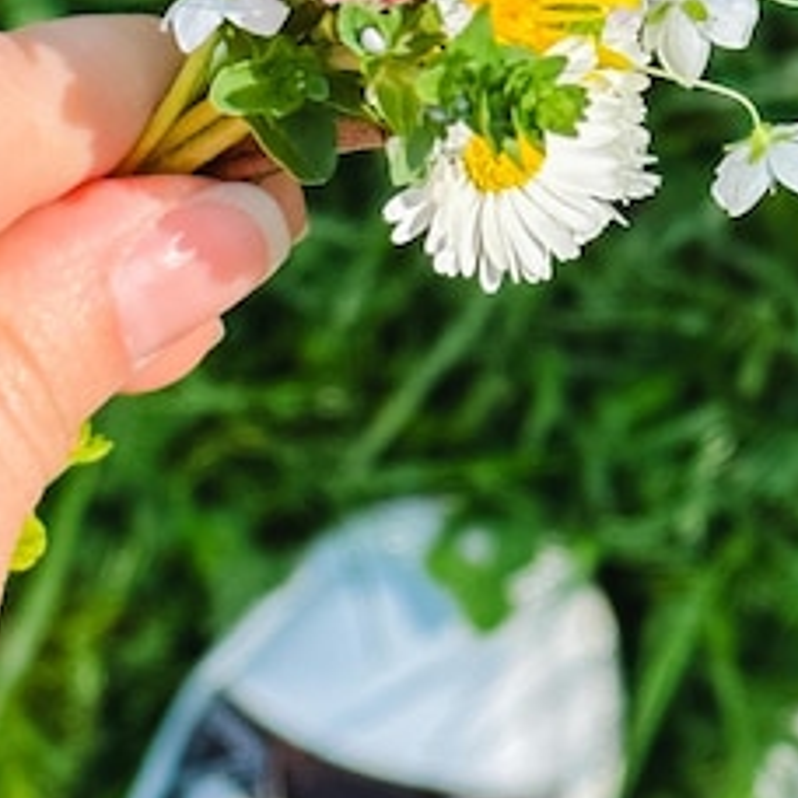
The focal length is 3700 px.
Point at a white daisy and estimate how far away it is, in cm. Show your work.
Location: (530, 190)
Opposite edges: (393, 239), (645, 134)
Apparent size = √((645 − 393)² + (239 − 134)²) = 273 px
Real size ≈ 2.2 cm
Depth = focal length × real size ÷ apparent size = 3700 × 2.2 ÷ 273 = 29.8 cm
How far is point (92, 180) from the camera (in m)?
0.327
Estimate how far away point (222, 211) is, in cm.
32.1
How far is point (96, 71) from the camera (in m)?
0.325
